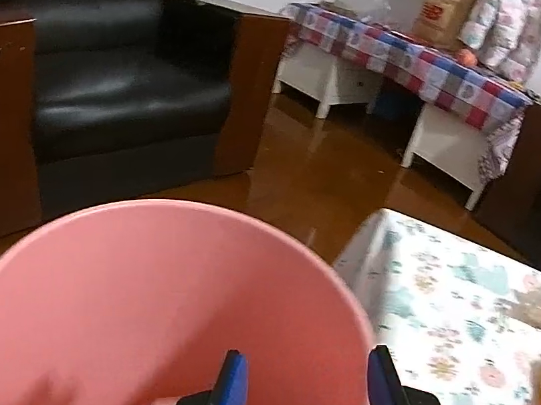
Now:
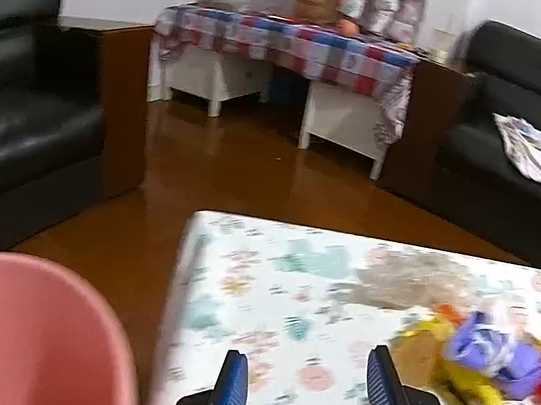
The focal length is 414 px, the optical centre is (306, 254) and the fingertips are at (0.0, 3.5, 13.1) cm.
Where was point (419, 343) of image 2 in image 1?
out of view
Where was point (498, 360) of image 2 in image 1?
out of view
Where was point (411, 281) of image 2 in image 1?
out of view
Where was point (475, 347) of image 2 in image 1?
out of view
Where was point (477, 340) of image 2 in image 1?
out of view
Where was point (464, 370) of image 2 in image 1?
out of view
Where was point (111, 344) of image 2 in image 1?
[352, 314]
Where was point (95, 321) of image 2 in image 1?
[326, 284]
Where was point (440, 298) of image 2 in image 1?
out of view
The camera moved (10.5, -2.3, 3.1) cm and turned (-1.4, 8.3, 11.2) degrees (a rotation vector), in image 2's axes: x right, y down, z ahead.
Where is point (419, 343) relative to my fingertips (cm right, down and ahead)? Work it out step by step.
Match in image 1: out of view, so can't triangulate
Depth ≈ 27.5 cm
Right of the camera ≈ 7.8 cm
Down from the camera ≈ 6.2 cm
From the fingertips = (right, down, depth) - fingertips = (7.8, 6.2, 27.5) - (0.0, 3.5, 13.1) = (7.8, 2.7, 14.4) cm
Between the fingers? no
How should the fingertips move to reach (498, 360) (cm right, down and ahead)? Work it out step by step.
Match in image 1: out of view, so can't triangulate
Depth ≈ 24.6 cm
Right of the camera ≈ 12.7 cm
Down from the camera ≈ 7.0 cm
From the fingertips = (right, down, depth) - fingertips = (12.7, 7.0, 24.6) - (0.0, 3.5, 13.1) = (12.7, 3.5, 11.5) cm
Between the fingers? no
